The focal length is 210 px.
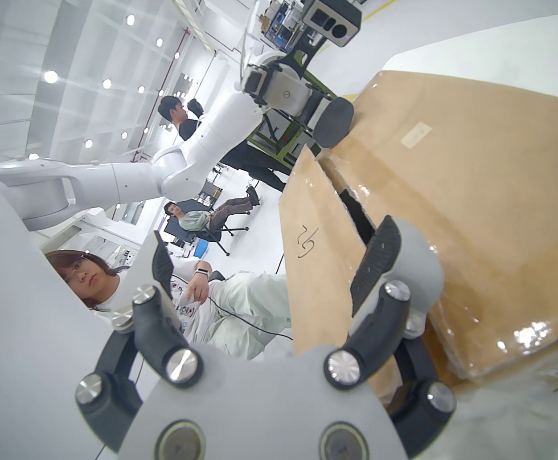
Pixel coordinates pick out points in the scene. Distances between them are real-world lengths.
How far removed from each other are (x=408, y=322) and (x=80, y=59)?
5.477m

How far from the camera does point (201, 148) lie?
1.487 feet

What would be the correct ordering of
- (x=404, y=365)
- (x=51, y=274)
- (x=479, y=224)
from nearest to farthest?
(x=404, y=365)
(x=479, y=224)
(x=51, y=274)

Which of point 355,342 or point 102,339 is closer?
point 355,342

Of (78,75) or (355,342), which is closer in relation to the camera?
(355,342)

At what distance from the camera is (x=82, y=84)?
340.5 cm

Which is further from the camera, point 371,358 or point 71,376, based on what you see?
point 71,376

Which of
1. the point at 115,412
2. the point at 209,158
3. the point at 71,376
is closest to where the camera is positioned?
the point at 115,412

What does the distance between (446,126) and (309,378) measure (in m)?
0.176

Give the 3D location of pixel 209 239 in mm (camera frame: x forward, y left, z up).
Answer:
(2864, 974, -139)

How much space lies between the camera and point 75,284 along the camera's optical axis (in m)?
0.642

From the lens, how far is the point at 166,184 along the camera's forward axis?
47.4cm

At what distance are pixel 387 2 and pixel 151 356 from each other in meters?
3.628

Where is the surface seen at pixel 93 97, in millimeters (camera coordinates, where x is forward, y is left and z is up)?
(3736, 3667, 2610)

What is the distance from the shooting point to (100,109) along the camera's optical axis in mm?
4008

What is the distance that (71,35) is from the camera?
9.113 ft

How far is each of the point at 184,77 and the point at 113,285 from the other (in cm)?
631.7

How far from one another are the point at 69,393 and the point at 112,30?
565.8 cm

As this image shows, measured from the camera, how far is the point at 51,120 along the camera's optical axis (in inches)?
127.25

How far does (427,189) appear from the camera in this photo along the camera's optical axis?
13.6 cm

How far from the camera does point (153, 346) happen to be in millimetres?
63

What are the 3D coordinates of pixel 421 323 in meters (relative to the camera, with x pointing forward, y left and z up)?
(0.077, -0.051, -0.034)

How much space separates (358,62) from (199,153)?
262.5 cm
